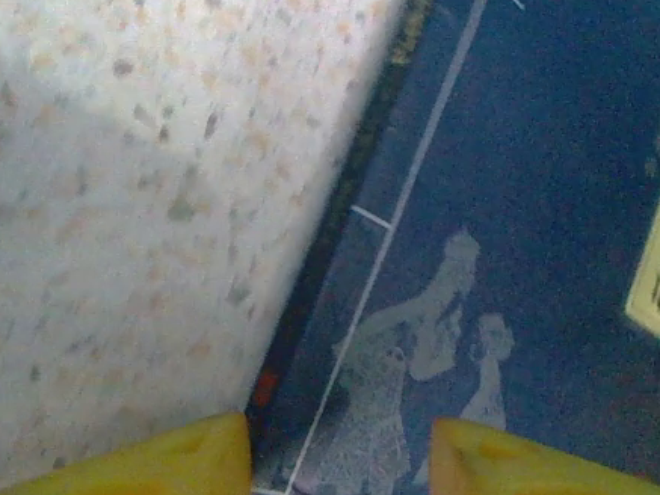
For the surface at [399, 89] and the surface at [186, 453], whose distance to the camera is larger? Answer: the surface at [399, 89]
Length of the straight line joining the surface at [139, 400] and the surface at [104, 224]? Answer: 2.8 cm
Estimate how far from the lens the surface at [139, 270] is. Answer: 9.0 cm
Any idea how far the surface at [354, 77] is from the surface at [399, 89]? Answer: 0.9 cm
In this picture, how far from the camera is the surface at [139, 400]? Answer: 9.2 cm
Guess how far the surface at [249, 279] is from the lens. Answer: 10.0 cm
